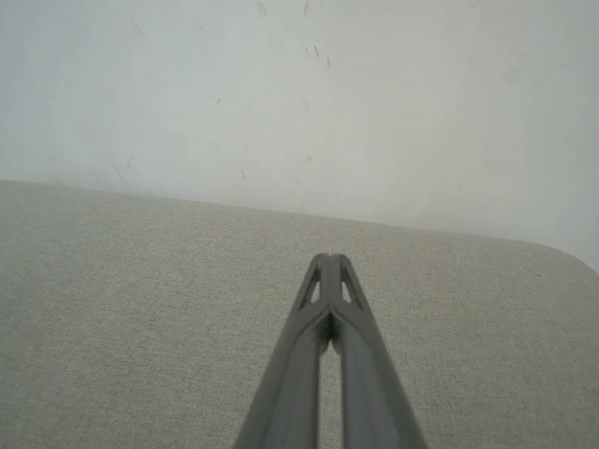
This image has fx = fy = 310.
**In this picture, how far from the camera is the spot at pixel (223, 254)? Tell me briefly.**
35.9 centimetres from the camera.

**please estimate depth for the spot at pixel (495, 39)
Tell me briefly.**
Roughly 38.3 centimetres from the viewpoint.

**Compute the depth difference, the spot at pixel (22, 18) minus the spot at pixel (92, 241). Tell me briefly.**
Depth difference is 14.0 centimetres.

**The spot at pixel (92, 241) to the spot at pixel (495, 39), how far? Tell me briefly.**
Somewhere around 57.0 centimetres.

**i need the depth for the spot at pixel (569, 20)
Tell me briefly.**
35.0 centimetres, roughly.

